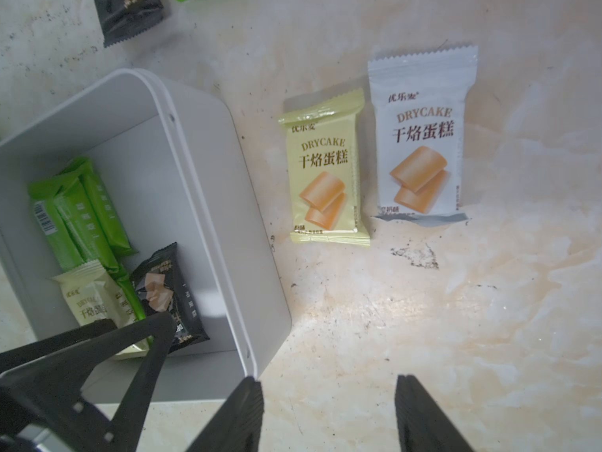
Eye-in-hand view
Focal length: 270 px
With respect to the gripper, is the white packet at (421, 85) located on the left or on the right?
right
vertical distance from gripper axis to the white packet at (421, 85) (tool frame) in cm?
8.7 centimetres up
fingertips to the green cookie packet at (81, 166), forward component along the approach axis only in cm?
14.4 centimetres
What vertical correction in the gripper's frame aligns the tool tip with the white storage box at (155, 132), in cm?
5.7 centimetres up
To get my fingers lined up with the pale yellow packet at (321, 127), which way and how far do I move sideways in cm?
0.7 centimetres left
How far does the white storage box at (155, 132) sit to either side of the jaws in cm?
13.5 centimetres left
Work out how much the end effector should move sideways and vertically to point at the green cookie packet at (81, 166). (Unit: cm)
20.0 centimetres left and 3.3 centimetres up
